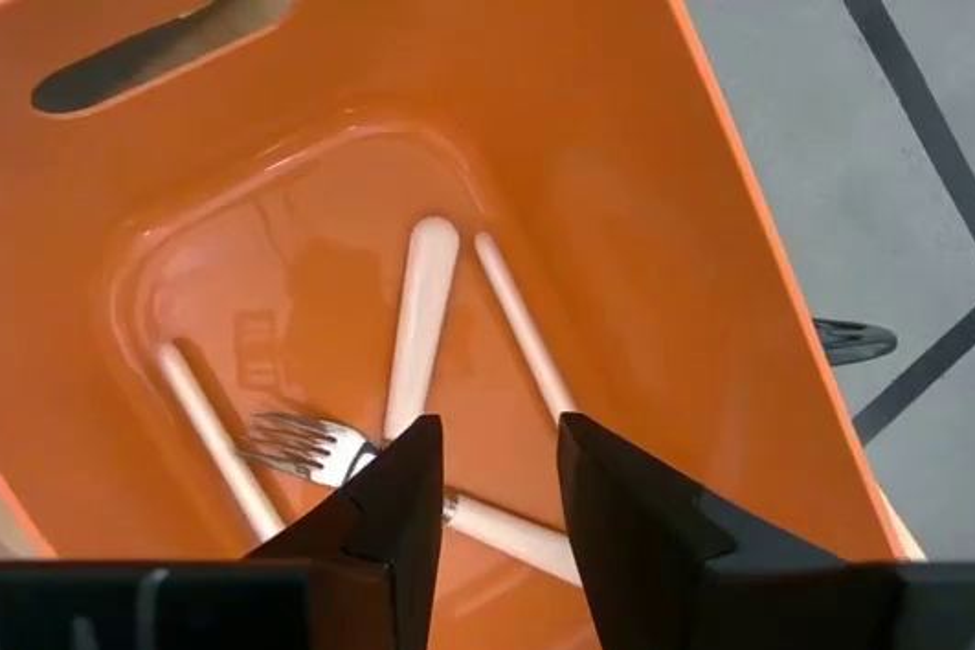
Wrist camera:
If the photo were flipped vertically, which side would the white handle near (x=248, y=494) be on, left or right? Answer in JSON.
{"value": "left"}
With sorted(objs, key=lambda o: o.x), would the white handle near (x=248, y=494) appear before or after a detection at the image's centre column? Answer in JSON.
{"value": "before"}
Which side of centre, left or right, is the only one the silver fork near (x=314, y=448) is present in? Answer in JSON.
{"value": "left"}
